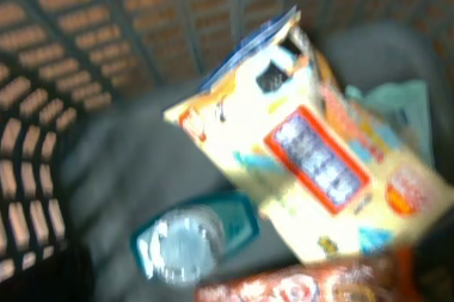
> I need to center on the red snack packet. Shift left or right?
right
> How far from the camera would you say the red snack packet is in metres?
0.296
